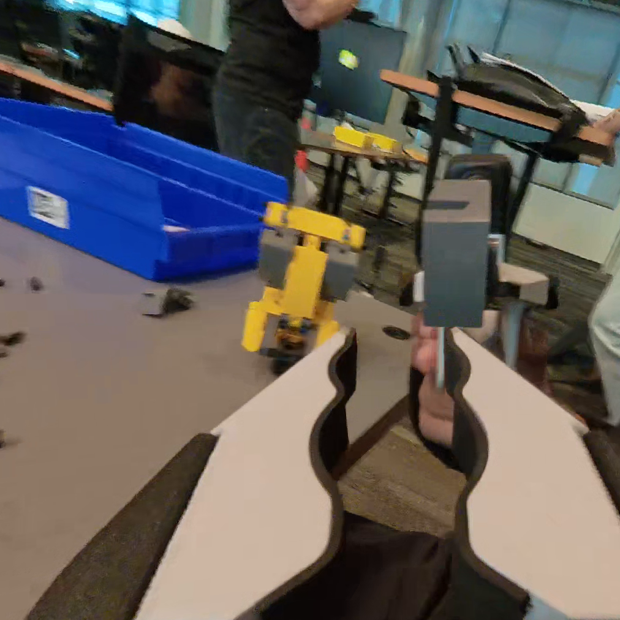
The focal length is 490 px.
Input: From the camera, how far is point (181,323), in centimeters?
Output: 45.4 cm.
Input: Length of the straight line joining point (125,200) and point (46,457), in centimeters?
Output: 28.9 cm.
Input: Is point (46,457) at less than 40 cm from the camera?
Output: Yep.
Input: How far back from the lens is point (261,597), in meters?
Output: 0.063 m.
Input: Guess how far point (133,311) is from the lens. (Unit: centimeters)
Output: 45.8 cm.
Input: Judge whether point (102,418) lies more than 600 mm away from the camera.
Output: Nope.
